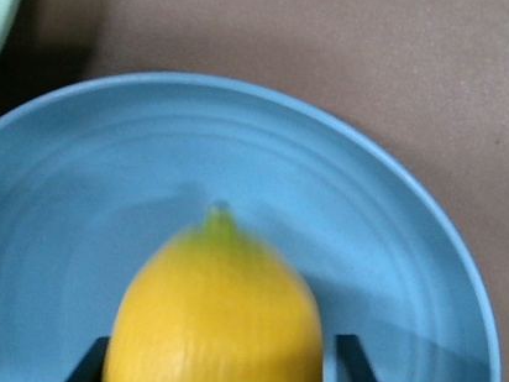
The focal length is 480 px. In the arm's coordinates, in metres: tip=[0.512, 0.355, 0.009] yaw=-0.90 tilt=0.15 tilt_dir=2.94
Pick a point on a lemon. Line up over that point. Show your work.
Lemon: at (214, 354)
Spot straight below the gripper: (233, 332)
Error right in the picture ≈ 0.005 m, ignoring height (the point only appears left of the landing spot because of the viewpoint)
Error up in the picture ≈ 0.029 m, ignoring height (the point only appears below the landing spot because of the viewpoint)
Picture right, in the arm's axes = (cos(yaw), sin(yaw)) = (cos(-0.90), sin(-0.90)) = (0.622, -0.783)
Picture up, in the arm's axes = (-sin(yaw), cos(yaw)) = (0.783, 0.622)
Move = error right × picture right + error up × picture up = 0.005 × (0.622, -0.783) + 0.029 × (0.783, 0.622) = (0.026, 0.014) m
Target = tip + move = (0.512, 0.355) + (0.026, 0.014) = (0.538, 0.369) m
Distance to move = √(0.026² + 0.014²) = 0.030 m
Lined up before the move (within 0.02 m)? 0.030 ≥ 0.02, so no
